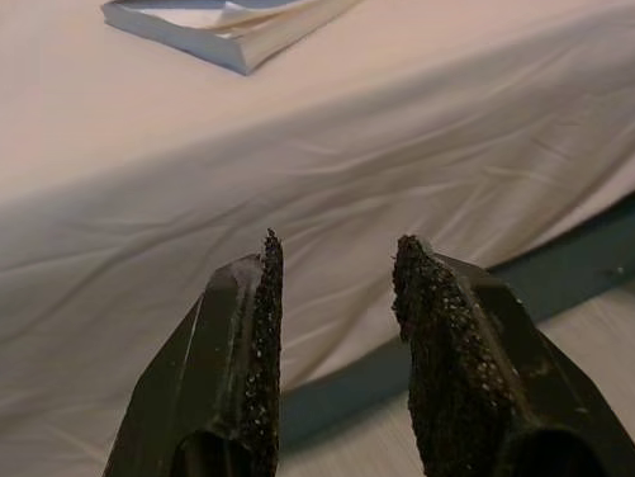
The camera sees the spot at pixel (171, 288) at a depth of 29 cm.
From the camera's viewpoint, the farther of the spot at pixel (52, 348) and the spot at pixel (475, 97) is the spot at pixel (475, 97).
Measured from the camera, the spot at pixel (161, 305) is 29 cm away.
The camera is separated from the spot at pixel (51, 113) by 28 cm.
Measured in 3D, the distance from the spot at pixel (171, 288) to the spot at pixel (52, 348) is 7 cm.
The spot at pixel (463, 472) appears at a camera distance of 7 cm.
